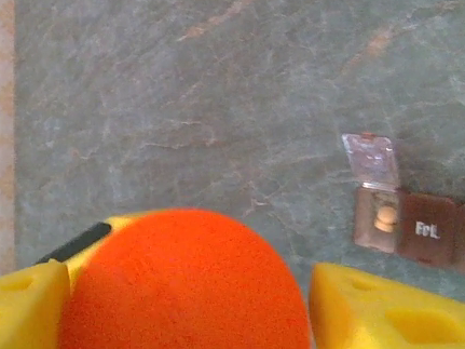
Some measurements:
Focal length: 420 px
Input: If this photo were flipped horizontally, left to right, would the single pale pill located at (386, 216) be on the right or left side of the container strip located at (462, 242)? Answer in JSON.
Output: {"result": "right"}
Input: If this photo were flipped top to bottom, would the container strip located at (462, 242) appear to the right or left of the single pale pill located at (386, 216)? Answer in JSON.
Output: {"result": "right"}
